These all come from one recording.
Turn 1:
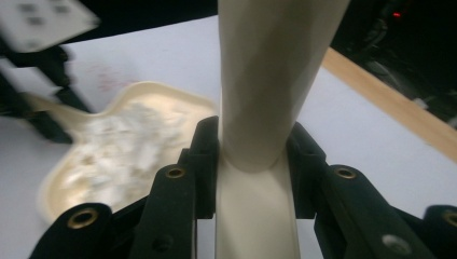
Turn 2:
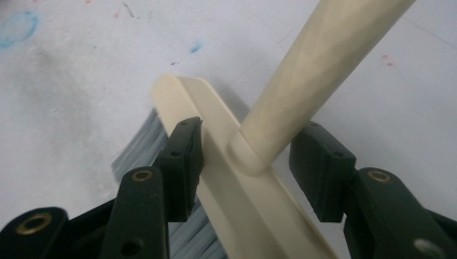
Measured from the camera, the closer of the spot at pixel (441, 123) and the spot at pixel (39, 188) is the spot at pixel (441, 123).
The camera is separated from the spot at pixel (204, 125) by 10.5 cm.
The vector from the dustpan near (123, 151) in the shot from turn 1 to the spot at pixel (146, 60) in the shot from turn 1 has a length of 16.2 cm.
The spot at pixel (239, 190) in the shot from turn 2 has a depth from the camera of 8.5 cm.
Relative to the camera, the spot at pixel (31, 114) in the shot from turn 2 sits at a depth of 20.8 cm.
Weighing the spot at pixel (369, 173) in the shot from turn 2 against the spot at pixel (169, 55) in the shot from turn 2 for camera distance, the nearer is the spot at pixel (369, 173) in the shot from turn 2.
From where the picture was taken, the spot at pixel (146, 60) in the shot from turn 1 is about 33.6 cm away.
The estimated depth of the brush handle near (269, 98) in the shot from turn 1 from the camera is 6.1 cm.
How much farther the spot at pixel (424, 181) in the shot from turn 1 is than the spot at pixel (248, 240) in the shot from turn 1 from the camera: 18.3 cm.
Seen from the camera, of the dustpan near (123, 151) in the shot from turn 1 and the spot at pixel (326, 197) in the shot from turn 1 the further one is the dustpan near (123, 151) in the shot from turn 1.
